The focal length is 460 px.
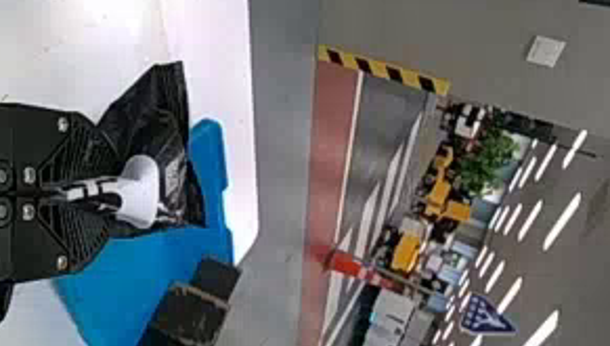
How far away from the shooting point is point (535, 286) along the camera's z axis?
670.4 cm

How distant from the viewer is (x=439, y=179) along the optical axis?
32.719 ft

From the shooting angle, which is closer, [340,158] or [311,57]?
[311,57]

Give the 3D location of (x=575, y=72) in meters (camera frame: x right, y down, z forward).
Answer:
(1.229, -0.459, 2.219)

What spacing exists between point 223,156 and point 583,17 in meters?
2.100

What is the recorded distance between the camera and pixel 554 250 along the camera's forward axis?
6625 millimetres

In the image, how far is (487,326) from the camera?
464.6 centimetres

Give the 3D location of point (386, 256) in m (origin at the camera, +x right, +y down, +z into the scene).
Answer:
(1.509, 1.587, 8.667)

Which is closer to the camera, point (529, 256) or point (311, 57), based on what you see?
point (311, 57)

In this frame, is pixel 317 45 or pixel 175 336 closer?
pixel 175 336

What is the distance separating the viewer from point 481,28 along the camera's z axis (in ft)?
7.519

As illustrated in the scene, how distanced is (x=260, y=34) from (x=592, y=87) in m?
1.543

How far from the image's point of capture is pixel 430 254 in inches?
401.18

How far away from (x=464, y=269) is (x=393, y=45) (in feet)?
27.855

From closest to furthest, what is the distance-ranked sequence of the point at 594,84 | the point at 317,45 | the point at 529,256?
the point at 594,84
the point at 317,45
the point at 529,256

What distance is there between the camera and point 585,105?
7.484ft

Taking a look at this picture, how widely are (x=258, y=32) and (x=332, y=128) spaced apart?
1.580 m

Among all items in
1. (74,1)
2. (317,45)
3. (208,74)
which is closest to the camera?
(74,1)

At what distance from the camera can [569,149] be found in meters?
7.903

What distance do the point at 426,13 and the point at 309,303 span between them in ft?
11.920

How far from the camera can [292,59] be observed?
8.402ft

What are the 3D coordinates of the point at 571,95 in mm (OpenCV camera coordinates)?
(1249, -364, 2285)

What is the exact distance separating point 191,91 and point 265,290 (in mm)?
3235
